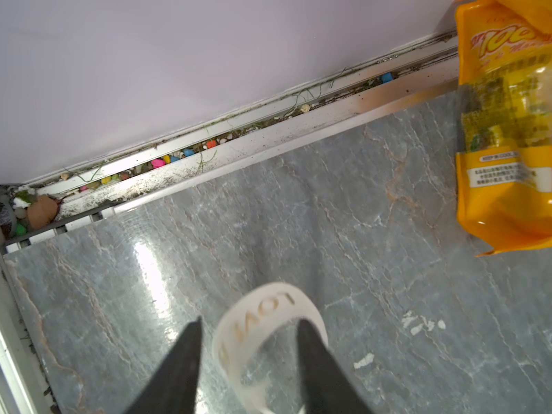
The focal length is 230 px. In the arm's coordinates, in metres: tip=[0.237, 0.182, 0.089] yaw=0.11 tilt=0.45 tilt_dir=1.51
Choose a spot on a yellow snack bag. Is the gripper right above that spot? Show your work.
Yellow snack bag: pixel (514, 125)
Spot straight below the gripper: (231, 273)
Offset right in the image: about 0.167 m
Offset up in the image: about 0.093 m
Image right, in the arm's axes = (cos(yaw), sin(yaw)) = (cos(0.11), sin(0.11)) = (0.994, 0.110)
Image up, in the arm's axes = (-sin(yaw), cos(yaw)) = (-0.110, 0.994)
Move = offset right * image right + offset up * image up = 0.167 * (0.994, 0.110) + 0.093 * (-0.110, 0.994) = (0.156, 0.111) m
Goal = tip + move = (0.237, 0.182) + (0.156, 0.111) = (0.393, 0.293) m
Length of the move = sqrt(0.156^2 + 0.111^2) = 0.191 m
Lined up (within 0.02 m)? 0.191 >= 0.02, so no
